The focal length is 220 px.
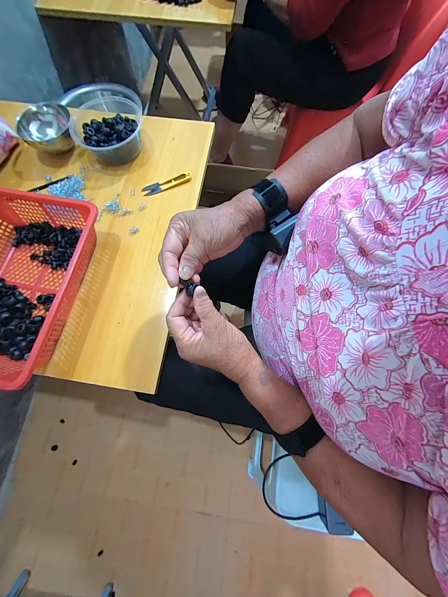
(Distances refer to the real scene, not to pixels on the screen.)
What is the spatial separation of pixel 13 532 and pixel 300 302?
1155mm

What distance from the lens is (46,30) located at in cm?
64.9

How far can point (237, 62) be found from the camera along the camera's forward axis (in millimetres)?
663

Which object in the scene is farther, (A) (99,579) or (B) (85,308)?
(A) (99,579)

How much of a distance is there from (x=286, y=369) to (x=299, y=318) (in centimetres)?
9.9

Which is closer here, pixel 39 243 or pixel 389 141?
pixel 389 141

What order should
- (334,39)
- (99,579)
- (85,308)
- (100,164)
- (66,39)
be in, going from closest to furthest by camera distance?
(85,308) → (100,164) → (334,39) → (99,579) → (66,39)

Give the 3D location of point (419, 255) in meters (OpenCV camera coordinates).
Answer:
(0.132, -0.029, 0.147)

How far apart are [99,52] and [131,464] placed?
1.602 m

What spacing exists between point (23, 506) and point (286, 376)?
102.3 cm

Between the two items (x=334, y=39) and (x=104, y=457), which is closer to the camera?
(x=334, y=39)

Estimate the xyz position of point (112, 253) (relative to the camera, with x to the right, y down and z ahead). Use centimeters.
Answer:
(-21.5, -8.7, 42.0)

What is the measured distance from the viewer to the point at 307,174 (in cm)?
27.9

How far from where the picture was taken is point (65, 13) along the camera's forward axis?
0.623m

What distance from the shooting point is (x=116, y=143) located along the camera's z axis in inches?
16.89

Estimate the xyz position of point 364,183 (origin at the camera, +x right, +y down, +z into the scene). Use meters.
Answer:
(0.126, -0.103, 0.196)

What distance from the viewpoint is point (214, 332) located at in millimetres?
251

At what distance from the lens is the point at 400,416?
6.00 inches

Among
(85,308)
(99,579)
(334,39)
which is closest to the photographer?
(85,308)

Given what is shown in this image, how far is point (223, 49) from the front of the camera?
133.2cm

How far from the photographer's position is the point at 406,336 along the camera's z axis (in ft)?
0.497

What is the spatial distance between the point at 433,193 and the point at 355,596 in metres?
1.073

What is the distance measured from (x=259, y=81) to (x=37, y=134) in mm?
692
